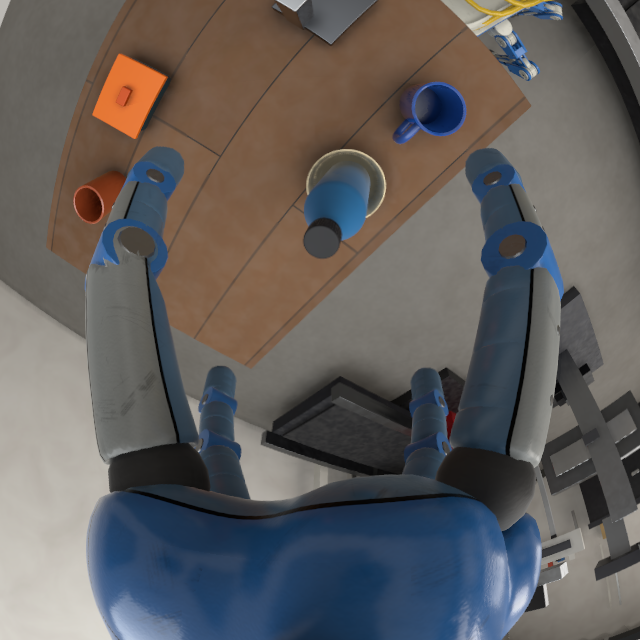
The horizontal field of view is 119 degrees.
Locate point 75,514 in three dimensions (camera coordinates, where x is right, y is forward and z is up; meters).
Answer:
(-1.456, 1.165, -1.158)

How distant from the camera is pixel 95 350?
0.046m

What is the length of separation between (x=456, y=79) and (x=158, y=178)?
45.3 centimetres

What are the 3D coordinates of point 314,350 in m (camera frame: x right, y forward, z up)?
(-0.033, 1.839, -0.182)

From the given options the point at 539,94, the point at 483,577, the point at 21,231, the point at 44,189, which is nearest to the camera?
the point at 483,577

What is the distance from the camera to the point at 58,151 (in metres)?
0.977

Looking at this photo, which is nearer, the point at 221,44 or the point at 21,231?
the point at 221,44

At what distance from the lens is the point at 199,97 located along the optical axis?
13.62 inches

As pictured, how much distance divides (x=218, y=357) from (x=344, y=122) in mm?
1767

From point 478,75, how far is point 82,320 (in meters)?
2.420

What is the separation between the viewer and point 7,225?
1202 millimetres

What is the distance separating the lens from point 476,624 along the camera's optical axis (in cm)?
1.7

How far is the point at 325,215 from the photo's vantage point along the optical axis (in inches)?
10.23

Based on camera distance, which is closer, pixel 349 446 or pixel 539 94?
pixel 539 94

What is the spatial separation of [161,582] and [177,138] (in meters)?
0.520

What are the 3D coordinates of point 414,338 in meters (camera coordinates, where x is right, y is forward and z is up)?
(0.554, 1.752, -0.108)

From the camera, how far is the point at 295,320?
632 mm

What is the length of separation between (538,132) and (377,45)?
1150 mm

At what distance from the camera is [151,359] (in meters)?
0.049

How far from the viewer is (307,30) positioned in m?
0.282

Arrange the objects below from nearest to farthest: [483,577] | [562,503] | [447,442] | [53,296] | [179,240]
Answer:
[483,577] → [447,442] → [179,240] → [53,296] → [562,503]

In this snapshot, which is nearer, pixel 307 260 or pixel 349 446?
pixel 307 260

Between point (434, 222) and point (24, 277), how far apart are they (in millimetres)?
2647
